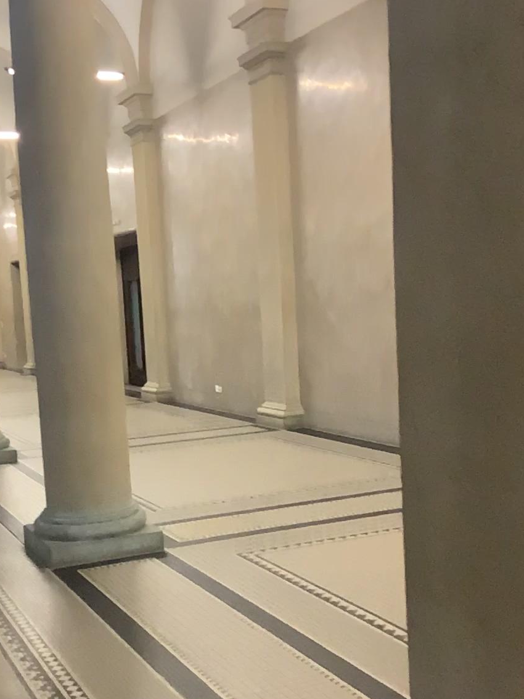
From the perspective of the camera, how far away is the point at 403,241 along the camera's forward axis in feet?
6.72

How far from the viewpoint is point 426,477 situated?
2.03 metres

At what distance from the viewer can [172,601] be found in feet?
15.6

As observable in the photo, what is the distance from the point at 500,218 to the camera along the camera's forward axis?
1786 millimetres

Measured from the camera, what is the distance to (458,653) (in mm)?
1977

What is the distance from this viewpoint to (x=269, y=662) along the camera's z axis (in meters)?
4.00

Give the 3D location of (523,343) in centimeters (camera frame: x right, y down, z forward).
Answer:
(46, -1, 175)

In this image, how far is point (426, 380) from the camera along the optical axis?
2.03 metres

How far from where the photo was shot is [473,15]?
1.82 metres

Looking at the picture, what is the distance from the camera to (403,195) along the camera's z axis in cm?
204
